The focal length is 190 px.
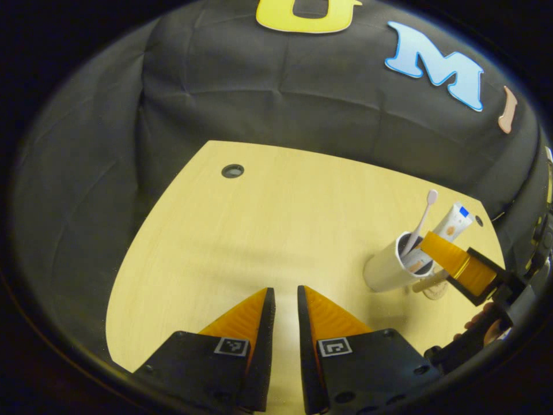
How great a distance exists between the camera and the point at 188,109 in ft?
1.888

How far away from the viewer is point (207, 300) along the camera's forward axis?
0.264 meters

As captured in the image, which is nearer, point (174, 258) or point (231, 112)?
point (174, 258)

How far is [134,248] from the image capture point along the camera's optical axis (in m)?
0.300

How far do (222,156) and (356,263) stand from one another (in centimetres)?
49.6

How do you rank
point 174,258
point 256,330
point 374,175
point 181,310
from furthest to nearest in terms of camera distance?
point 374,175 > point 174,258 > point 181,310 > point 256,330

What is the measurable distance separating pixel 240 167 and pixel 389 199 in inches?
17.54

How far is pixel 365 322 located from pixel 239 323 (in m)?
0.289

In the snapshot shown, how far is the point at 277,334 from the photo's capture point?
0.775ft

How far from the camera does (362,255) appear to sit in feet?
1.130

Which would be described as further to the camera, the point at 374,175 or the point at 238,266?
the point at 374,175

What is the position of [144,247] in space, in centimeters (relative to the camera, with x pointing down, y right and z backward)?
(9.6, -28.3, -30.8)

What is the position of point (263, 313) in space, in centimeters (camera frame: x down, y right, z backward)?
(8.3, -1.0, -10.7)

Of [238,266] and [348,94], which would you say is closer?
[238,266]

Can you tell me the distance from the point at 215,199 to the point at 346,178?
37.0cm

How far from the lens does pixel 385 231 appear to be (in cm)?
38.6

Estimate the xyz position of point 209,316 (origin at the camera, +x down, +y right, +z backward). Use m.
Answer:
(0.210, -0.117, -0.244)

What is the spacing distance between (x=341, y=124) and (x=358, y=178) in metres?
0.228

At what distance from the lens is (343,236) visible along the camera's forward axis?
0.376 meters

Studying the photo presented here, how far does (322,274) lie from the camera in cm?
31.6

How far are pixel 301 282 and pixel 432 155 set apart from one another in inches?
28.10

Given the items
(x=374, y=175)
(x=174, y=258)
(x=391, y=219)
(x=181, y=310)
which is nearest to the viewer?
(x=181, y=310)

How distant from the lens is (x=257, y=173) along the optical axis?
1.604 feet
